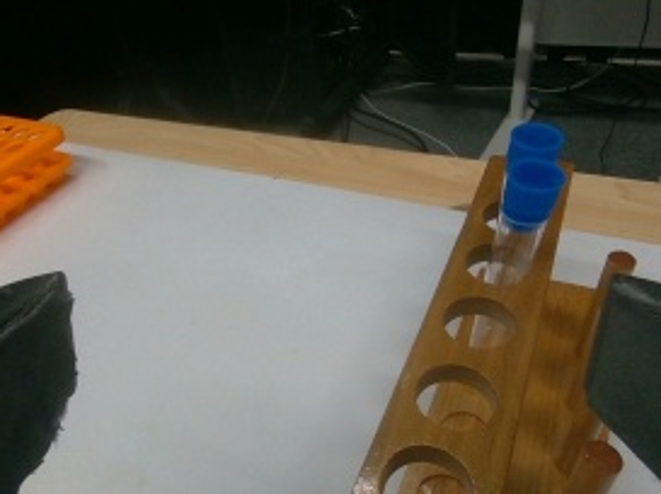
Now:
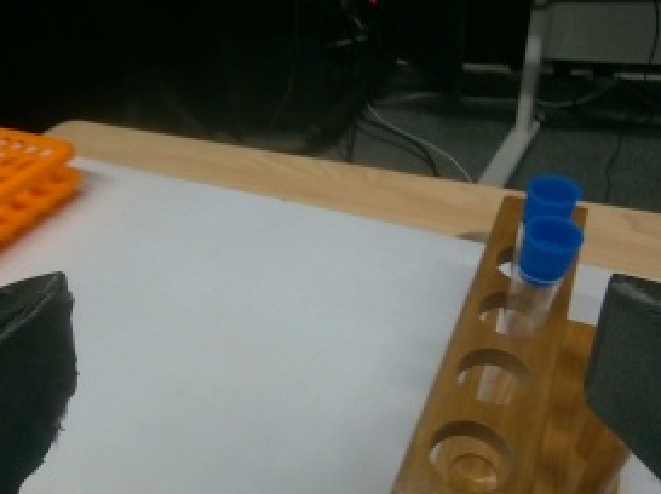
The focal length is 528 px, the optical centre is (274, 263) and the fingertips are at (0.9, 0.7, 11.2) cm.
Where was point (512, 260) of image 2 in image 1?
[497, 212]
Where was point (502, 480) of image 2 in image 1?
[487, 420]
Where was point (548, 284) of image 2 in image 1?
[531, 228]
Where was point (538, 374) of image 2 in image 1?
[523, 320]
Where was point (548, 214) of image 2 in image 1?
[531, 157]
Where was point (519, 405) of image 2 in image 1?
[503, 350]
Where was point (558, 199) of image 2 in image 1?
[541, 144]
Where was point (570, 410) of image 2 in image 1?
[559, 367]
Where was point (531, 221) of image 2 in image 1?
[514, 164]
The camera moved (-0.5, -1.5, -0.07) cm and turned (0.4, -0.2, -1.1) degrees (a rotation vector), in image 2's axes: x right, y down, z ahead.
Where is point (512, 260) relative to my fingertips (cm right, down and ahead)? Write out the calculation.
Same point in image 1: (497, 212)
Lens distortion: small
Without the rotation = (497, 212) rotated by (-0.4, 0.2, 1.1) degrees = (500, 220)
Disparity in y = 220 - 260 = -40 px
Pixels from centre = 220 - 263 = -43 px
Depth = (focal length * move down - pixels from centre * move ahead) / disparity = (528 * (-1.5) - (-43) * (-0.07)) / (-40) = (-792 - 3.01) / (-40) = -795.01 / (-40) = 19.9 cm
Right of the camera = (x - centre x) * depth / focal length = (512 - 274) * 19.9 / 528 = 9.0 cm
Down from the camera = (y - centre y) * depth / focal length = (260 - 263) * 19.9 / 528 = -0.1 cm
From the fingertips = (right, down, depth) - fingertips = (9.0, -0.1, 19.9) - (0.9, 0.7, 11.2) = (8.1, -0.8, 8.7) cm
Between the fingers? no
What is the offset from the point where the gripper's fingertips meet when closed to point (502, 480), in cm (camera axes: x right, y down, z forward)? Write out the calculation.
Same point in image 1: (487, 420)
Lens distortion: small
Without the rotation = (487, 420) rotated by (-0.4, 0.2, 1.1) degrees = (487, 428)
Disparity in y = 428 - 480 = -52 px
Pixels from centre = 428 - 263 = 165 px
Depth = (focal length * move down - pixels from centre * move ahead) / disparity = (528 * (-1.5) - 165 * (-0.07)) / (-52) = (-792 - (-11.55)) / (-52) = -780.45 / (-52) = 15.0 cm
Right of the camera = (x - centre x) * depth / focal length = (502 - 274) * 15.0 / 528 = 6.5 cm
Down from the camera = (y - centre y) * depth / focal length = (480 - 263) * 15.0 / 528 = 6.2 cm
From the fingertips = (right, down, depth) - fingertips = (6.5, 6.2, 15.0) - (0.9, 0.7, 11.2) = (5.6, 5.5, 3.8) cm
Between the fingers? no
